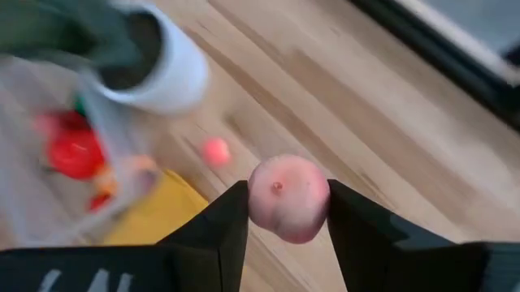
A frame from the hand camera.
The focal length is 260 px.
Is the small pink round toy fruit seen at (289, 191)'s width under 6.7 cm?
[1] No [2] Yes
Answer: [2] Yes
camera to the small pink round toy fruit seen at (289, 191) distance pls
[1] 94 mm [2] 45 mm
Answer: [1] 94 mm
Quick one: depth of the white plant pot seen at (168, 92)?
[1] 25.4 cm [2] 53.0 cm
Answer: [1] 25.4 cm
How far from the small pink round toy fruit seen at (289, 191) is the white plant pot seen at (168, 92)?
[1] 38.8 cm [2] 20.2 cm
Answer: [2] 20.2 cm
